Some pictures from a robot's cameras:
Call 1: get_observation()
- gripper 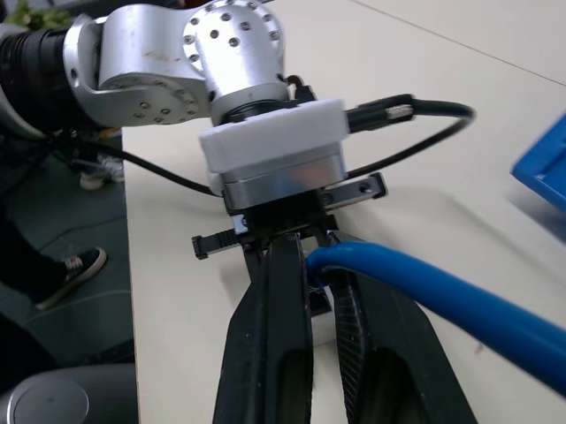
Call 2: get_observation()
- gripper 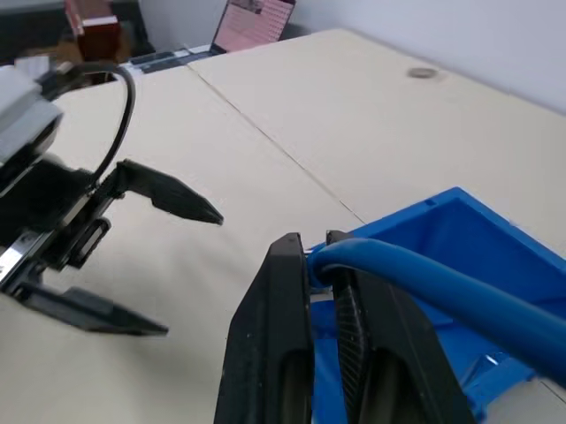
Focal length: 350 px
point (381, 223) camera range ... 23.6cm
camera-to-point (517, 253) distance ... 21.9cm
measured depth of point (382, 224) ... 23.5cm
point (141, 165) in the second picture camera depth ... 21.7cm
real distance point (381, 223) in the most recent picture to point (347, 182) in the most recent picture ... 17.5cm
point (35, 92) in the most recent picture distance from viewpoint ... 14.4cm
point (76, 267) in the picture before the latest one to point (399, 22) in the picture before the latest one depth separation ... 58.5cm
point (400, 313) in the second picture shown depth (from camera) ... 6.5cm
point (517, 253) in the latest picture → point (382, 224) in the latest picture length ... 8.5cm
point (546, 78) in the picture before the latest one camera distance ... 31.7cm
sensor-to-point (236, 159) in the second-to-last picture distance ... 11.5cm
